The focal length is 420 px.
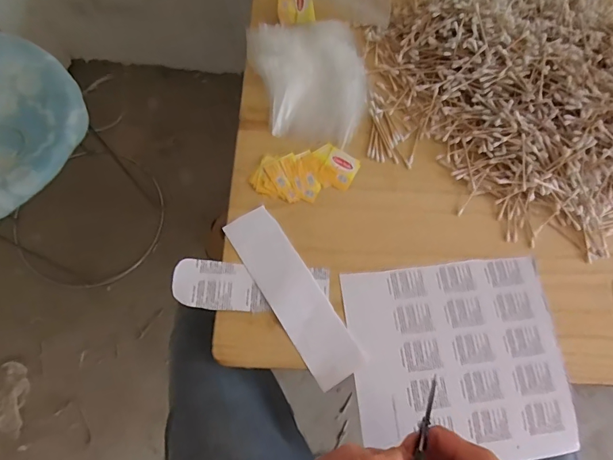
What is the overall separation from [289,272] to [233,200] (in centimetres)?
11.2

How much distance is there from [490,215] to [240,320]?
32.8cm

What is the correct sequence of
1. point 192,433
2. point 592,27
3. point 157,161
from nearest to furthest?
1. point 192,433
2. point 592,27
3. point 157,161

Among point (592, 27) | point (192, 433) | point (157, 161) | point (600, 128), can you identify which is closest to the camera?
point (192, 433)

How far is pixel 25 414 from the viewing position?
33.06 inches

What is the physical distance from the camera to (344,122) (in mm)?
538

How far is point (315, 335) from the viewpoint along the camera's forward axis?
0.46 m

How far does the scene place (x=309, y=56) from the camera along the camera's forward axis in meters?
0.55

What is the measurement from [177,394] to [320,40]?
46.8 cm

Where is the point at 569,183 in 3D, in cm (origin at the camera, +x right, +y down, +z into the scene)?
(31.8, -5.7, 51.1)

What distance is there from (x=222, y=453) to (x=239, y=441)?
0.02 m

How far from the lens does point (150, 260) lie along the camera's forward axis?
96.4cm

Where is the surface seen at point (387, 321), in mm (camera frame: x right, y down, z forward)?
(92, 103, 474)

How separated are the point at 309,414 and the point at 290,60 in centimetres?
70.8

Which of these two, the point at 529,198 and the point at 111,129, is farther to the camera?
the point at 111,129

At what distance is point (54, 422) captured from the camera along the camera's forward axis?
2.769ft

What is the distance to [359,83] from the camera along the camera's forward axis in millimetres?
539

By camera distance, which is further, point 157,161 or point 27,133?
point 157,161

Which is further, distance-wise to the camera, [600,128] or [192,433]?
[600,128]

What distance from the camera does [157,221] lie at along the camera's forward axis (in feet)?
3.22

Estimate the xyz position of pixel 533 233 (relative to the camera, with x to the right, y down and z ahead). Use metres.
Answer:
(0.276, 0.004, 0.513)

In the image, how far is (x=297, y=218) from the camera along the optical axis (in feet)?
1.68

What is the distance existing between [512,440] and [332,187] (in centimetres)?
34.0
